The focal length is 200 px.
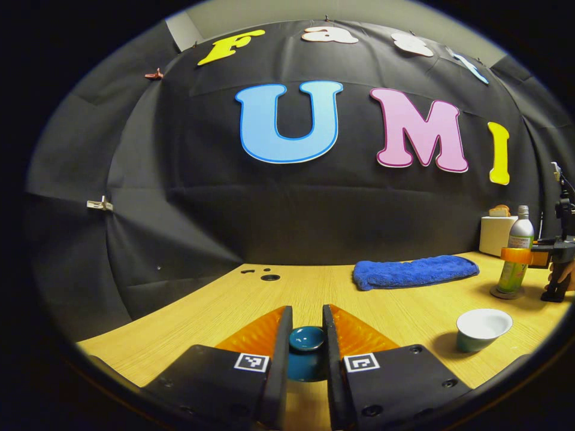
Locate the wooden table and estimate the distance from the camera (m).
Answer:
[296, 293], 0.402 m

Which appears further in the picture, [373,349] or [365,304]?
[365,304]

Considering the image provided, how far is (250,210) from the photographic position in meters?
0.589

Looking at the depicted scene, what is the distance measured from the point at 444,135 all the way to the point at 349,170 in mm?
383

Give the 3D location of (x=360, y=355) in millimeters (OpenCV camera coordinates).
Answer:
(30, 71, 59)

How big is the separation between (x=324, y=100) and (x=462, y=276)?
686 mm

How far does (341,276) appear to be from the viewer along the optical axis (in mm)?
501

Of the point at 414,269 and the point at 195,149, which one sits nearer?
the point at 414,269

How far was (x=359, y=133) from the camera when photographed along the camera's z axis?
19.26 inches

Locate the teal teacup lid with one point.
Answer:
(306, 339)

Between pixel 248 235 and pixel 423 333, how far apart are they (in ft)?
1.839

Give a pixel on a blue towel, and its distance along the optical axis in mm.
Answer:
(413, 270), 412 mm

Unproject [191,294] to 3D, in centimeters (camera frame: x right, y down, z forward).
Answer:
(-21.8, 19.5, 35.4)

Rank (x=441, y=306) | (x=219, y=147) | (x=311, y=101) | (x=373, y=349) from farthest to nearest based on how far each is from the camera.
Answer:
(x=219, y=147) → (x=311, y=101) → (x=441, y=306) → (x=373, y=349)

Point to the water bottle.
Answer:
[514,275]

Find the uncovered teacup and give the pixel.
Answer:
(483, 328)

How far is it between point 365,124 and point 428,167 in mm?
252

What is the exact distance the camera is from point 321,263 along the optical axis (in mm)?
611

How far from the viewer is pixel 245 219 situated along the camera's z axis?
0.600 m

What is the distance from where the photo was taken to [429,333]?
0.553 feet

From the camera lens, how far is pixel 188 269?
1.849ft

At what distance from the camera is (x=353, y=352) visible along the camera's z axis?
0.067m
